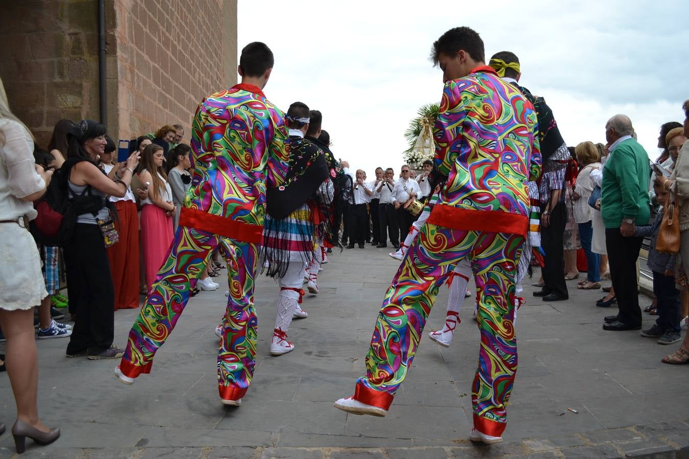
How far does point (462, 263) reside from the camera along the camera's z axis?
4.78 metres

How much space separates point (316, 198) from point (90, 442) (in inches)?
99.7

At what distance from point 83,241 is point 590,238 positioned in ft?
20.2

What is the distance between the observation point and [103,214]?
181 inches

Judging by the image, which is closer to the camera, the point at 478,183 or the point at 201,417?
the point at 478,183

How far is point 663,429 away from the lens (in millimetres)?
3064

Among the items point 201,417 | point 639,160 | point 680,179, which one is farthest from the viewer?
point 639,160

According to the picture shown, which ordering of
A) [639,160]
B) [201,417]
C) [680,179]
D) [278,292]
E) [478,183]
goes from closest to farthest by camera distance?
1. [478,183]
2. [201,417]
3. [680,179]
4. [639,160]
5. [278,292]

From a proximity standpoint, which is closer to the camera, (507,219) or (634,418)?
(507,219)

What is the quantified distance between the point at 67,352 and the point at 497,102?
3.60 m

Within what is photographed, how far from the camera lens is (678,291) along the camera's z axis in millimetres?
4758

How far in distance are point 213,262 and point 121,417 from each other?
600 centimetres

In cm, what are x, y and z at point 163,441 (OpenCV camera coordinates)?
(-88, 103, 291)

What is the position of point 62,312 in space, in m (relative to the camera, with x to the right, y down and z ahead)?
(-2.88, 0.85, 6.11)

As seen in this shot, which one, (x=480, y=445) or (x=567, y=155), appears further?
(x=567, y=155)

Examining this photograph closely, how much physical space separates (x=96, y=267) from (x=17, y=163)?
1787 millimetres

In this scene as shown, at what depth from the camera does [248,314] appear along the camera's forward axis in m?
3.32

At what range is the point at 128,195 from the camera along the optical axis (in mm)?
6328

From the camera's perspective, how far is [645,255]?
11.0 m

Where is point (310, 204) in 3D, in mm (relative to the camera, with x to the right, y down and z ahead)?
(-272, -202, 4797)

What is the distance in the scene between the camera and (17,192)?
9.30 ft

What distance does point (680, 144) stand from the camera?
5.16 meters

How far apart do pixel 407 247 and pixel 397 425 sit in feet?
3.09
